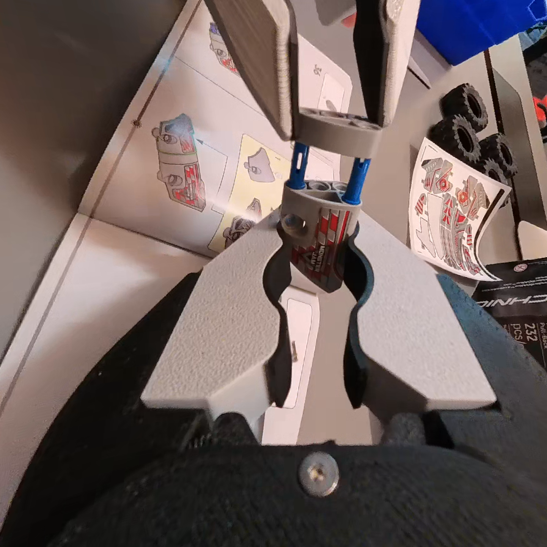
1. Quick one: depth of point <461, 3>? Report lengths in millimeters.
The depth is 299 mm.
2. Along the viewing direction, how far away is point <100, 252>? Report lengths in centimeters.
Roughly 15.3 cm.
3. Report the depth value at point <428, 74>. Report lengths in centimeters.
About 33.5 cm from the camera.
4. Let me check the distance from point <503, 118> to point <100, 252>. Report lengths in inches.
Roughly 21.0 in.
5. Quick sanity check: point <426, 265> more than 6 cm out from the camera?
Yes
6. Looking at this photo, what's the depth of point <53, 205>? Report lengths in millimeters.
Estimated at 148 mm.
